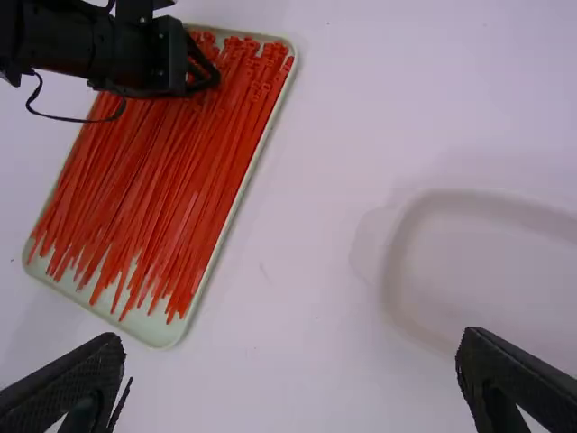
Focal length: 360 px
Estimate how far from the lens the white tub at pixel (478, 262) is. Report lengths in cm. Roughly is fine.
31
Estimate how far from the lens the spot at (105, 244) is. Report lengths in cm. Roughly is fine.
42
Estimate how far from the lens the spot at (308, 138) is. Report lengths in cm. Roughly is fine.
38
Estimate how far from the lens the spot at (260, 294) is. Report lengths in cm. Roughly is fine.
36
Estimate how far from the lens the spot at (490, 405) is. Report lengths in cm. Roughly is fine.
8
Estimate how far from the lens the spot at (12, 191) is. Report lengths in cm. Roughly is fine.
50
